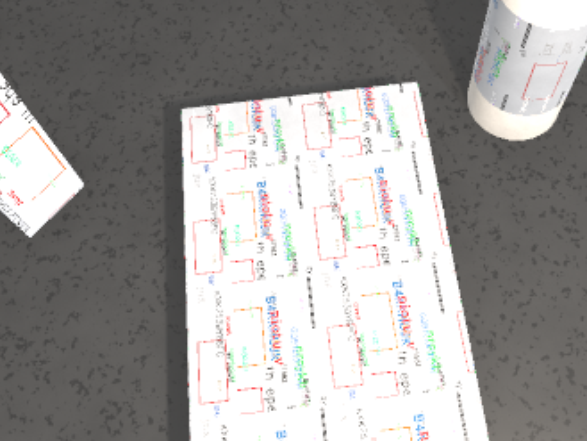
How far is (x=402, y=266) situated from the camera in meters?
0.523

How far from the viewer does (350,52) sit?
652 mm

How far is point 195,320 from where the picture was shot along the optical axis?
0.521 metres

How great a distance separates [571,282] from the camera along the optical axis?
0.561 metres

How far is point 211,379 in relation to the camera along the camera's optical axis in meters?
0.505

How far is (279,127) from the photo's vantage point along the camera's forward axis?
0.572 metres

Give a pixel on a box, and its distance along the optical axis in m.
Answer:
[325,325], 0.512 m

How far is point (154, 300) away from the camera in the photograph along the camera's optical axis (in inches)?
22.87

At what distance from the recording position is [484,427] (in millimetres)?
481

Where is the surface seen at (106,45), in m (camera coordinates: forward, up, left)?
(0.674, 0.157, 0.168)

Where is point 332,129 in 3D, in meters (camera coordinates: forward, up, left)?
(0.568, 0.069, -0.030)
